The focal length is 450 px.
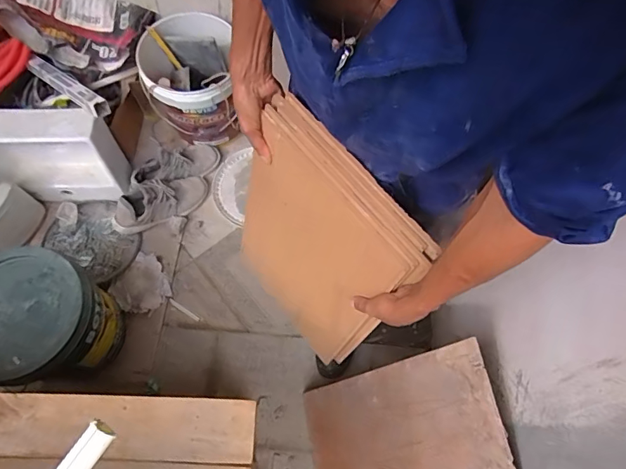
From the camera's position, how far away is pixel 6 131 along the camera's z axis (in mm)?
1222

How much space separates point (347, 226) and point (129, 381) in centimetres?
91.6

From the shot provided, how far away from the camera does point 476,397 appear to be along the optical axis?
726 mm

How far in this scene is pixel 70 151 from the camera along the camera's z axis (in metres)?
1.461

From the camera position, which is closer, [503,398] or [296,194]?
[296,194]

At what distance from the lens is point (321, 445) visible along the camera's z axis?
46.42 inches

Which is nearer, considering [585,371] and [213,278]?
[585,371]

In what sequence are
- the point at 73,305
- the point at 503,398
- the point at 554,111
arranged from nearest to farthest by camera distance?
the point at 554,111 < the point at 503,398 < the point at 73,305

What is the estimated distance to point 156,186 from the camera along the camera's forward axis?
55.29 inches

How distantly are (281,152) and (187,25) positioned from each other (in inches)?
37.03

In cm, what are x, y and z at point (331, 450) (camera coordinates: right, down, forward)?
(4.7, 54.8, 114.5)

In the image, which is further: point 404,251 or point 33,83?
point 33,83

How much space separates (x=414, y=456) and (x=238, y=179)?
3.289 ft

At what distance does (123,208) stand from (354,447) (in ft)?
3.056

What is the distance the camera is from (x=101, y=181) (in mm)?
1448

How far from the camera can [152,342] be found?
1.292 metres

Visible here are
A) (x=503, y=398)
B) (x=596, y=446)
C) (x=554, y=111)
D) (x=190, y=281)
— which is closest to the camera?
(x=554, y=111)

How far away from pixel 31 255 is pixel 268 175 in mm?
732

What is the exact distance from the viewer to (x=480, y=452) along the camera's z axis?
28.23 inches

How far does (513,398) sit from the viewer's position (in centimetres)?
73.3

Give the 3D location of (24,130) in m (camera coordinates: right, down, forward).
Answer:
(-0.764, -0.277, 1.225)

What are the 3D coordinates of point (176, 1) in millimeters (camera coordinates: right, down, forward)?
(-420, -717, 1407)

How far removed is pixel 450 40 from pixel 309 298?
2.105 ft
